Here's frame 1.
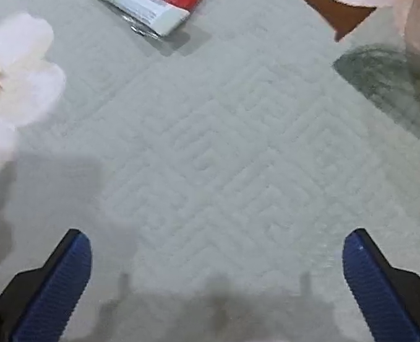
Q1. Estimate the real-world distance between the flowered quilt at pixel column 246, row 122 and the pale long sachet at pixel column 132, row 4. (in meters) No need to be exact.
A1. 0.12 meters.

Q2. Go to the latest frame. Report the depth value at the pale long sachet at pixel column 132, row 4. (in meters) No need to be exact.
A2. 0.24 meters.

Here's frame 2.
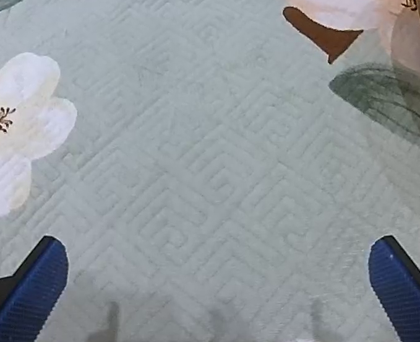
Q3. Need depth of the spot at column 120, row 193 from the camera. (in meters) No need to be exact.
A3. 0.22 meters.

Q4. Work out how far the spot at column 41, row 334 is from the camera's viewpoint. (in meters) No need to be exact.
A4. 0.19 meters.

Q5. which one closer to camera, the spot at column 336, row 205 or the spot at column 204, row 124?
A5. The spot at column 336, row 205.

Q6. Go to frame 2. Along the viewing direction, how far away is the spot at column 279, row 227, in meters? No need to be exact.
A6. 0.21 meters.

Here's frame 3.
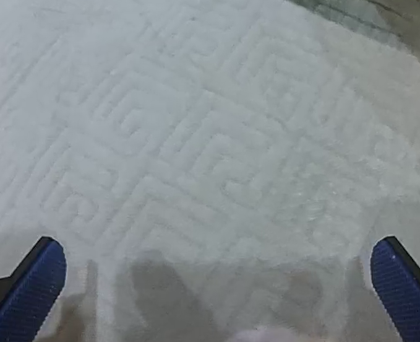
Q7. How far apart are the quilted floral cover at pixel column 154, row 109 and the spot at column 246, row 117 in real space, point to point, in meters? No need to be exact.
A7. 0.04 meters.

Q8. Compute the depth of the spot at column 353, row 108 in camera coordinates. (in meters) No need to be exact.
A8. 0.16 meters.

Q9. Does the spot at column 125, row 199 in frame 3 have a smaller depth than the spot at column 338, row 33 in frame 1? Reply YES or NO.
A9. YES.

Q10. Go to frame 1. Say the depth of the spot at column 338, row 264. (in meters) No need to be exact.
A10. 0.18 meters.

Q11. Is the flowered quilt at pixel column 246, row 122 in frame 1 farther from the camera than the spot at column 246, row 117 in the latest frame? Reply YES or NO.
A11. YES.

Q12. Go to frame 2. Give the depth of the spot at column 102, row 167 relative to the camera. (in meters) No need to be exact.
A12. 0.23 meters.

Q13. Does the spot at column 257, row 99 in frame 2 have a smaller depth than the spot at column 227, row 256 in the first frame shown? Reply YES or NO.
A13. NO.

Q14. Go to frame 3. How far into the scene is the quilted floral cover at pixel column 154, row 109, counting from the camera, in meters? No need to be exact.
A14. 0.17 meters.

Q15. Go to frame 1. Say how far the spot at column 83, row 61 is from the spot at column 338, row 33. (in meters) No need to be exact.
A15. 0.17 meters.

